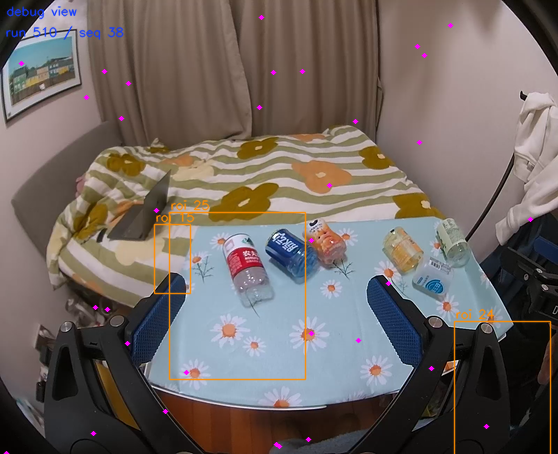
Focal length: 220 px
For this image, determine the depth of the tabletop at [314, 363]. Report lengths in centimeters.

Estimated at 27.3 cm.

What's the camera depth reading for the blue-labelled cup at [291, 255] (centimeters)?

I'd estimate 38.0 cm.

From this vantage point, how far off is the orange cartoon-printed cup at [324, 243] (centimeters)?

40.1 cm.

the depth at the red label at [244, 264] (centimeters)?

36.4 cm from the camera.

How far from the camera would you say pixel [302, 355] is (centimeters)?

It's about 28.7 cm away.

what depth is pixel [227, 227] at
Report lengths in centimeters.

52.7 cm, roughly.

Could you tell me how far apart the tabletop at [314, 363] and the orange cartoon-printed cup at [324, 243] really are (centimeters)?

The distance is about 22.2 cm.

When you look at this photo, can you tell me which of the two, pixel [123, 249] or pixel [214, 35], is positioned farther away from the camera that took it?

Farther: pixel [214, 35]

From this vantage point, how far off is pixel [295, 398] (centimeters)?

22.9 cm, roughly.

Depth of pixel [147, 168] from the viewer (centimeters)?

Close to 104.4 cm.

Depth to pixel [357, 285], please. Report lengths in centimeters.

Somewhere near 38.0 cm.

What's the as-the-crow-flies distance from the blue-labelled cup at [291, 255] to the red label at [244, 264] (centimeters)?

That's roughly 8.6 cm.

